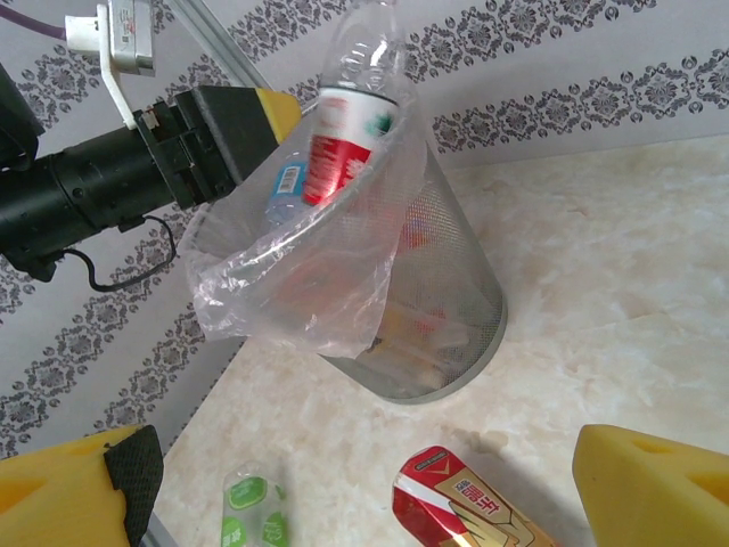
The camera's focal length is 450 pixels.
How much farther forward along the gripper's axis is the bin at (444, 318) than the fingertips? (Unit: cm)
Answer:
29.8
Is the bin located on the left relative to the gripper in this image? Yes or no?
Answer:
No.
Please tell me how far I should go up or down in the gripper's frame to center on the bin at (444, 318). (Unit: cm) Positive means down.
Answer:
14.7
